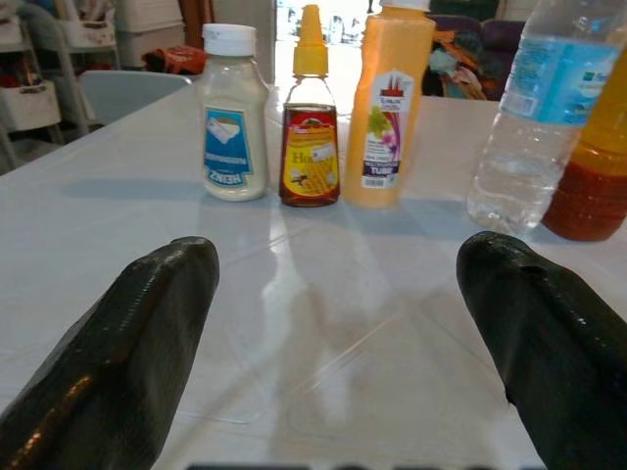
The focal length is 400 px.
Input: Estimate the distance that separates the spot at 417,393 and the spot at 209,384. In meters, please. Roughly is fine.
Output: 0.10 meters
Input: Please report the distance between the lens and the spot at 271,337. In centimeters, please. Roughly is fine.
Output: Around 22 centimeters.
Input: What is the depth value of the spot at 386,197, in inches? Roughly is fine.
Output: 14 inches, roughly.
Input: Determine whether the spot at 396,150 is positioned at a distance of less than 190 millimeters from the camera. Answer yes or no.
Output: no
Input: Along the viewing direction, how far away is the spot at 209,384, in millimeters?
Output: The camera is 195 millimeters from the spot at 209,384.
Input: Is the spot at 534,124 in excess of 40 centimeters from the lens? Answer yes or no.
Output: no
